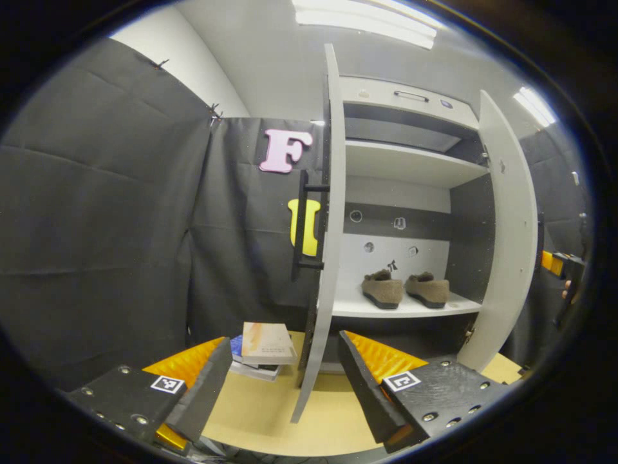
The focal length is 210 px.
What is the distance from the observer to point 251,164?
115.8cm

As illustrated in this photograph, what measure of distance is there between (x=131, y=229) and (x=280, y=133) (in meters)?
1.114

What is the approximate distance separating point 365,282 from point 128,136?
114.9 cm

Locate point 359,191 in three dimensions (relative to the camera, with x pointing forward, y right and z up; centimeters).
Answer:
(74.9, 19.4, 17.3)

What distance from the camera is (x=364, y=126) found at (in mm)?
633

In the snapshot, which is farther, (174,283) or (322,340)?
(174,283)

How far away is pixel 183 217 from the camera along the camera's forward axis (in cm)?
99.3

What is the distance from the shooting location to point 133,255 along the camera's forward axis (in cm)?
64.6

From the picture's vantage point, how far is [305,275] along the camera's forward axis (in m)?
1.153

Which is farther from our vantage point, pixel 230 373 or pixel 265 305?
pixel 265 305

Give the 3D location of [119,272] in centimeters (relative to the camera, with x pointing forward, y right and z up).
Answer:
(56.2, -76.7, -19.2)

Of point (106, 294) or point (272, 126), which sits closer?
point (106, 294)

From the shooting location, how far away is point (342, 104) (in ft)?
0.777

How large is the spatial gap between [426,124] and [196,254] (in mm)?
1317

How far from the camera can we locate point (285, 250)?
1132 mm

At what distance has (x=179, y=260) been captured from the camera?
96.4cm

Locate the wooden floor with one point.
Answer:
(264, 419)

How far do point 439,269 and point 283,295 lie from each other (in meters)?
0.848
